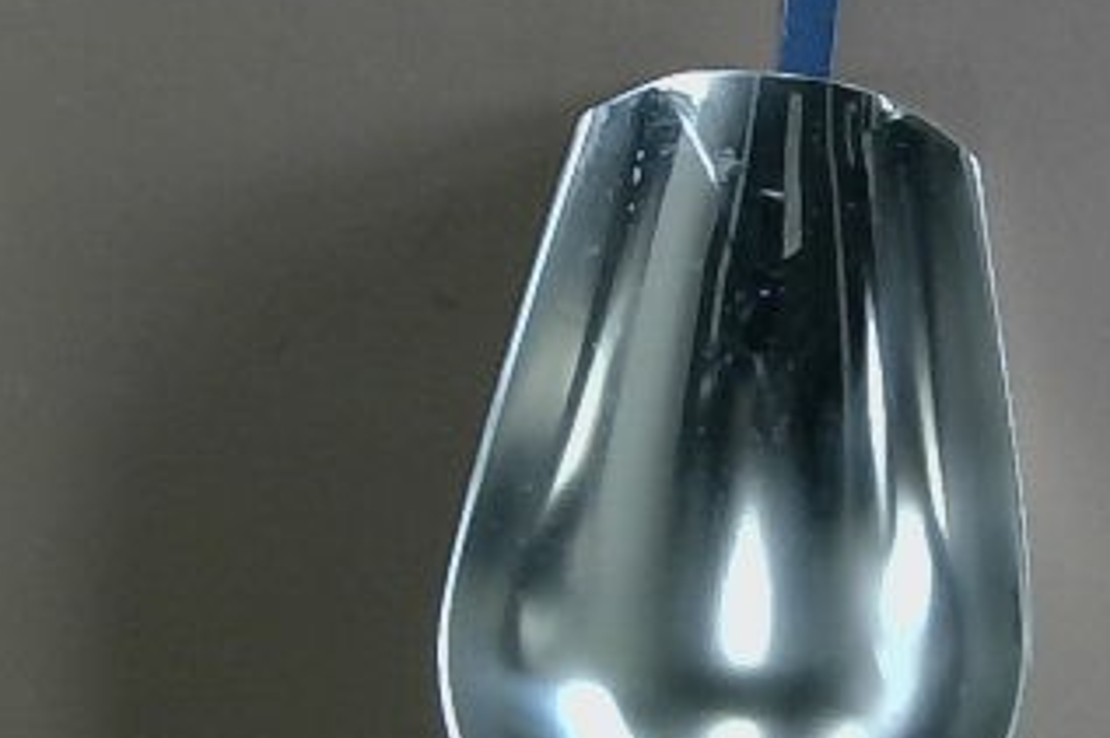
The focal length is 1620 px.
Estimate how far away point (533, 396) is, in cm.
27.8
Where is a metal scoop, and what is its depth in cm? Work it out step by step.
Location: (733, 613)
Opposite edges: (442, 613), (1020, 613)
Size in pixels = 1020 - 442 = 578 px
Physical size ≈ 10.0 cm
Depth = focal length * physical size / size in pixels = 1620 * 10.0 / 578 = 28.0 cm
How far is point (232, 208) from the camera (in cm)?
30.1
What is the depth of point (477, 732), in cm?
27.1
